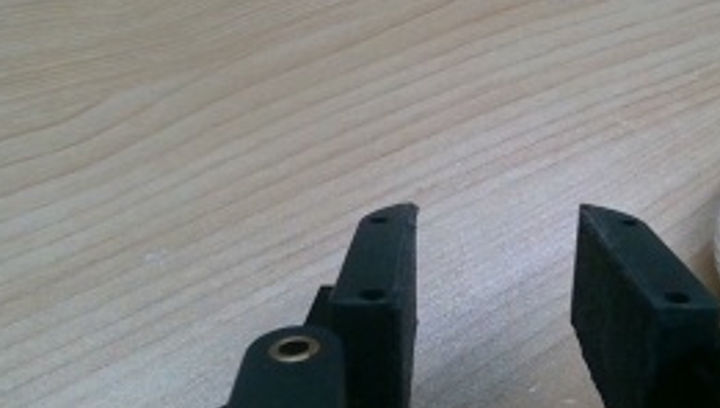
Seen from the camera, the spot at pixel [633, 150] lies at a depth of 156 mm.
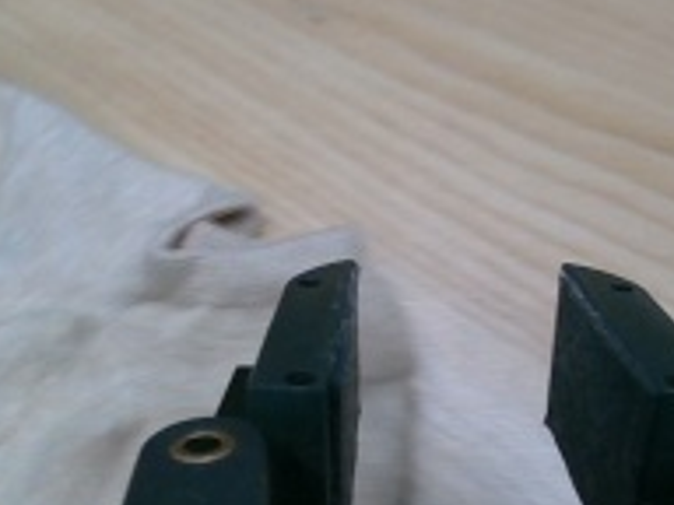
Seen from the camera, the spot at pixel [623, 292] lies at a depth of 89 mm.
